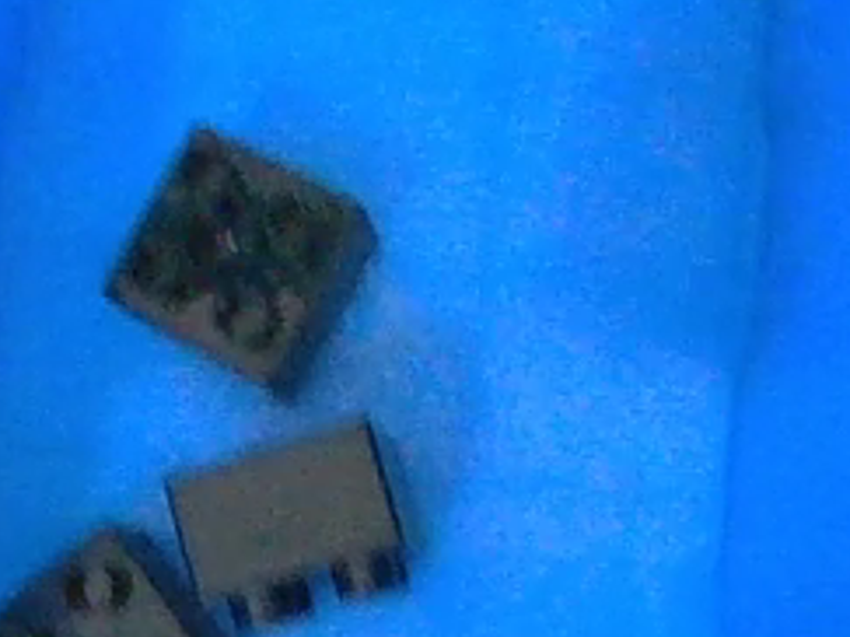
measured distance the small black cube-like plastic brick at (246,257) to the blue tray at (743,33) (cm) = 8.8
